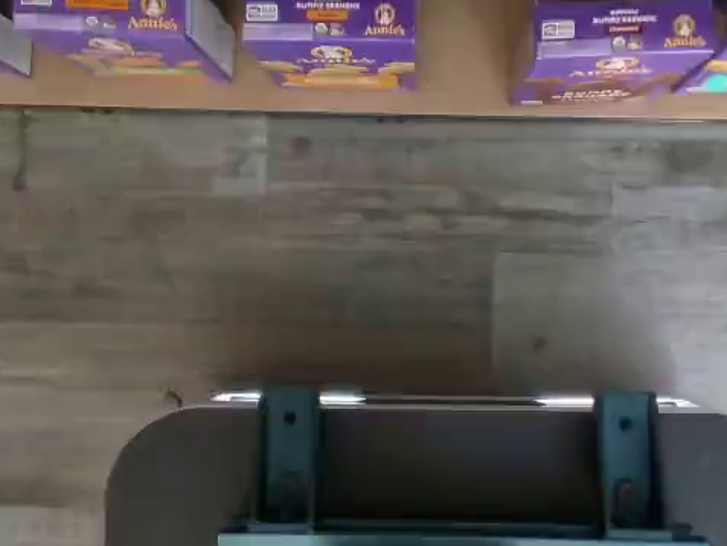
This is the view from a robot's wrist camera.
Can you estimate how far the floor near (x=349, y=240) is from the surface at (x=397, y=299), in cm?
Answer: ~8.1cm
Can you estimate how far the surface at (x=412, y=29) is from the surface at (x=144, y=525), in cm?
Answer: ~41.8cm
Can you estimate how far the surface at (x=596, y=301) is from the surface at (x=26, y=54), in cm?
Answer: ~62.6cm
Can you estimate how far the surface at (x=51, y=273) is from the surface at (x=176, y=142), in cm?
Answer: ~19.5cm
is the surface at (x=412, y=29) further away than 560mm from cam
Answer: Yes.
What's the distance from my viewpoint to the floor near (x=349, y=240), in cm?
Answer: Depth: 98.3cm.
